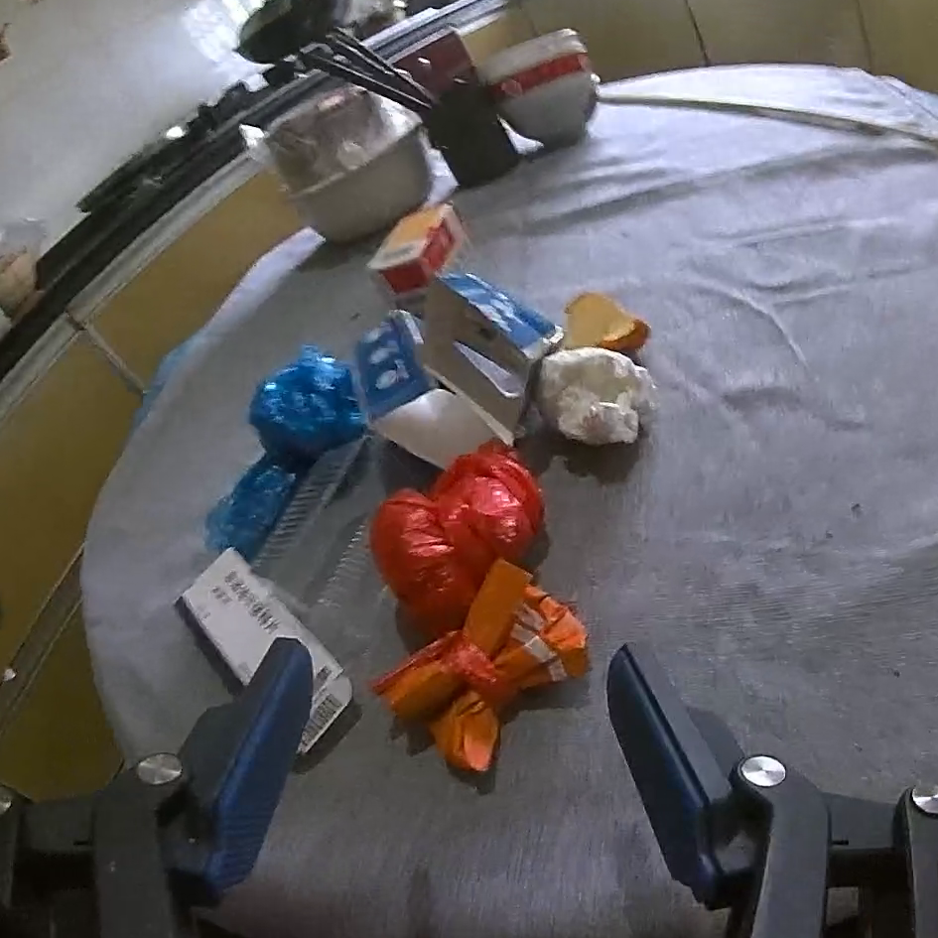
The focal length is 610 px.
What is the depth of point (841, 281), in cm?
26.5
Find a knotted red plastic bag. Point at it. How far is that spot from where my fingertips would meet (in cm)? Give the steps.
Where the fingertips would meet: pixel (459, 655), depth ≈ 12.9 cm
Knotted red plastic bag: pixel (436, 548), depth ≈ 21.5 cm
Ahead = object depth - fingertip depth = 21.5 - 12.9 = 8.6 cm
Right of the fingertips ≈ -0.7 cm
Down from the fingertips ≈ -1.5 cm
Distance = √(ahead² + right² + down²) = √(8.6² + (-0.7)² + (-1.5)²) = 8.8 cm
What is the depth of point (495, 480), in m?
0.23
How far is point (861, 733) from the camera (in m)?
0.14
